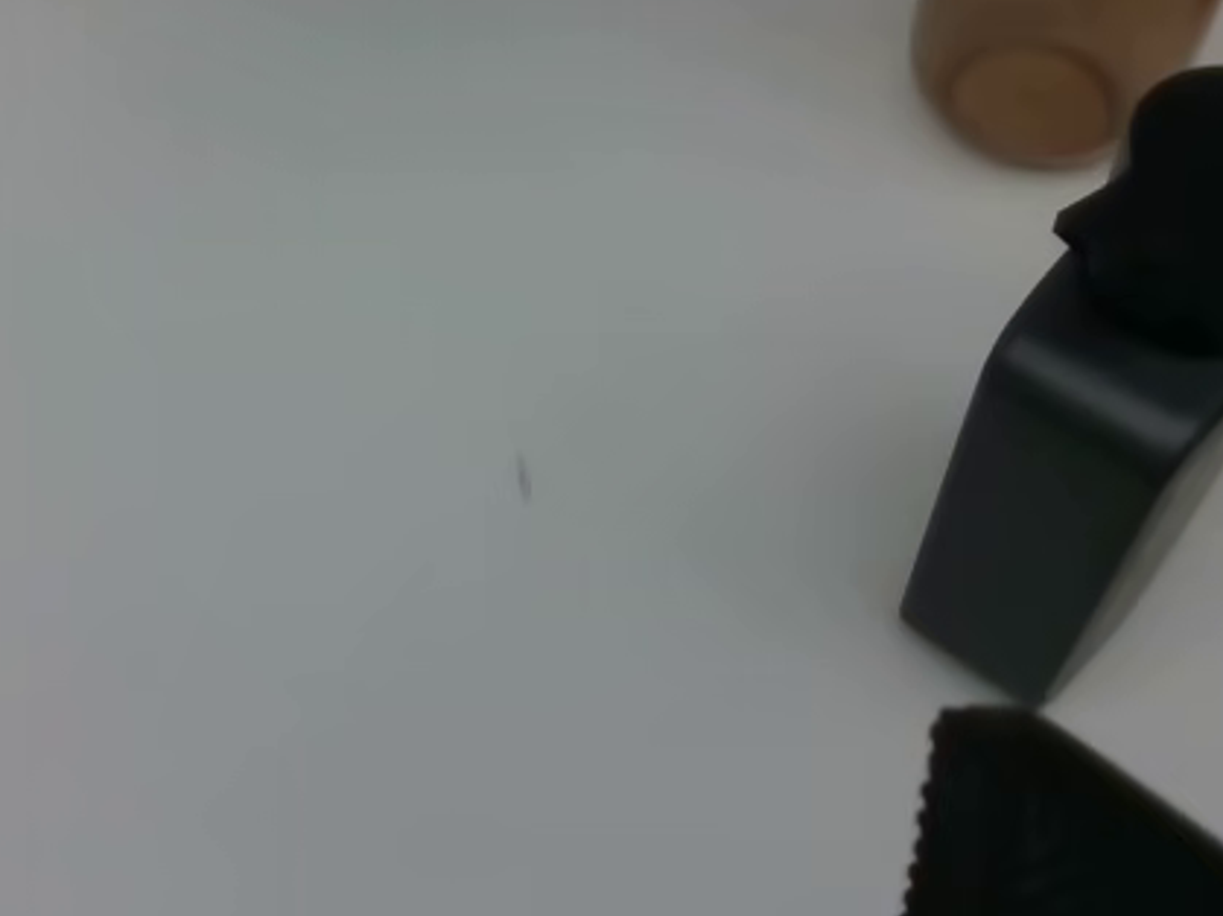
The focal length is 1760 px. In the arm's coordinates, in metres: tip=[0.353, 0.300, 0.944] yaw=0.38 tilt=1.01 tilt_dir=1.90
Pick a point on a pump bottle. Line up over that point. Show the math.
Pump bottle: at (1110, 459)
Spot straight below the gripper: below the picture
Offset right in the picture: about 0.123 m
Offset up in the picture: about 0.097 m
Picture right, in the arm's axes = (cos(yaw), sin(yaw)) = (cos(0.38), sin(0.38)) = (0.929, 0.371)
Picture up, in the arm's axes = (-sin(yaw), cos(yaw)) = (-0.371, 0.929)
Move = offset right * picture right + offset up * picture up = 0.123 * (0.929, 0.371) + 0.097 * (-0.371, 0.929) = (0.078, 0.136) m
Target = tip + move = (0.353, 0.300) + (0.078, 0.136) = (0.431, 0.436) m
Length of the move = sqrt(0.078^2 + 0.136^2) = 0.157 m
Lined up before the move (within 0.02 m)? 0.157 >= 0.02, so no
